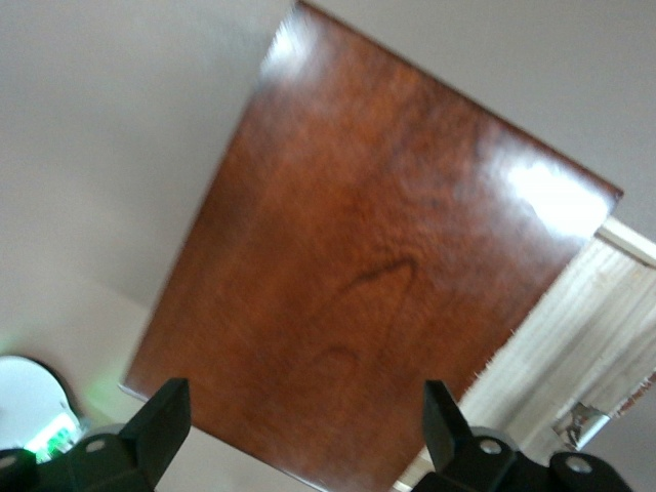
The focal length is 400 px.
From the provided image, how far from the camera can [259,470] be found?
2.029ft

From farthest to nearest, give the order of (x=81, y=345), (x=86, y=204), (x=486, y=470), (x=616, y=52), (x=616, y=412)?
(x=81, y=345) > (x=86, y=204) > (x=616, y=52) > (x=616, y=412) > (x=486, y=470)

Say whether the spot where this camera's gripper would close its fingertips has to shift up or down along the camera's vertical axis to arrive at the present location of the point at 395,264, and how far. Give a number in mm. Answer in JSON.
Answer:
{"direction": "up", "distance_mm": 51}

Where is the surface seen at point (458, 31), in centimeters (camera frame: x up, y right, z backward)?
(24.4, 14.2, -44.0)

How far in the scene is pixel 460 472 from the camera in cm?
9.4

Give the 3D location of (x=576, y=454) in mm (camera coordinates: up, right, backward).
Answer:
(-51, 61, -98)

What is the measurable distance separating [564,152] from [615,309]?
7.55 inches

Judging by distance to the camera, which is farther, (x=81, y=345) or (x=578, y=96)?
(x=81, y=345)

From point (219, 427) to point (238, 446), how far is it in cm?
2.4

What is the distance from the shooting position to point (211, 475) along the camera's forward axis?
629mm

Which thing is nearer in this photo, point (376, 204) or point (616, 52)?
point (376, 204)

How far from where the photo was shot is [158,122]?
0.492 meters

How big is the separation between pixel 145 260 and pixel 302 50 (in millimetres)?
394

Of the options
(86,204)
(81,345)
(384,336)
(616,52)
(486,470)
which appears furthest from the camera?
(81,345)

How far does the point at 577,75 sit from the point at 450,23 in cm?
15.4

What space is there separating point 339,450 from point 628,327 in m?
0.281

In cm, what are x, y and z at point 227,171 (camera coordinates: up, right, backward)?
(5.7, -7.6, -28.9)

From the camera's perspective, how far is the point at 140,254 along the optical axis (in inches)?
21.27

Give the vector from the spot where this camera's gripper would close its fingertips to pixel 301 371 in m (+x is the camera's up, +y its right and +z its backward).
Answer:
(-0.038, -0.014, -0.163)

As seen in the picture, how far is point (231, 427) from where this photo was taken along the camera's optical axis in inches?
13.70

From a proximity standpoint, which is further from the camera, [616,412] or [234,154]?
[616,412]

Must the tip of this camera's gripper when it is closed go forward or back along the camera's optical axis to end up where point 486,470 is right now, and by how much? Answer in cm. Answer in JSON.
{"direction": "back", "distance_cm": 6.9}

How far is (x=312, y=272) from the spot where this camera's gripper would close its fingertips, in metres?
0.147

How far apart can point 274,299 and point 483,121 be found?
0.199 meters

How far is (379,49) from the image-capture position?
0.854ft

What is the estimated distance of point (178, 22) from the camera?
46.0 cm

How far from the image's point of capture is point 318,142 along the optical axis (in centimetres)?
27.8
